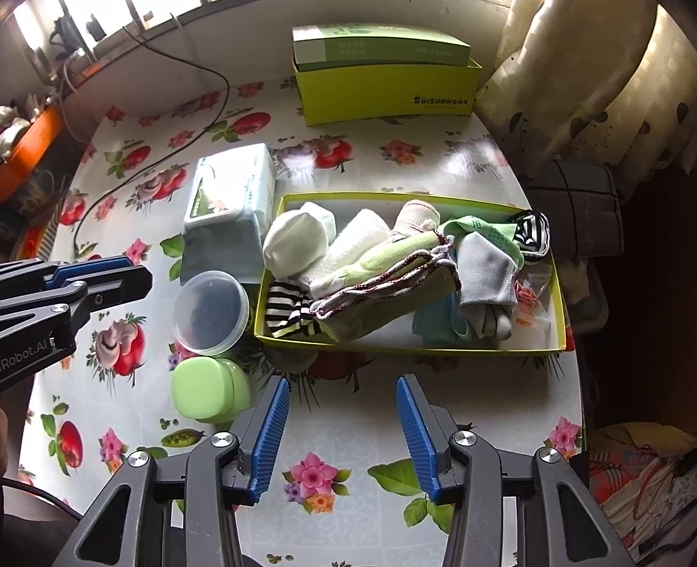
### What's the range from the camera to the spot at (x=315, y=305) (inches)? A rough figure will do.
The camera is 9 inches from the spot at (x=315, y=305).

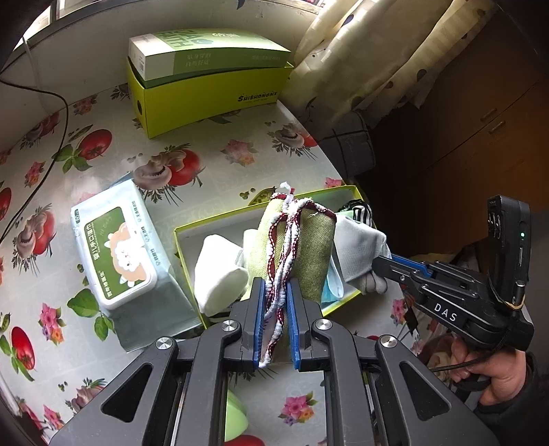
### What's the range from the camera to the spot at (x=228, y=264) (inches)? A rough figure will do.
The camera is 7 inches from the spot at (x=228, y=264).

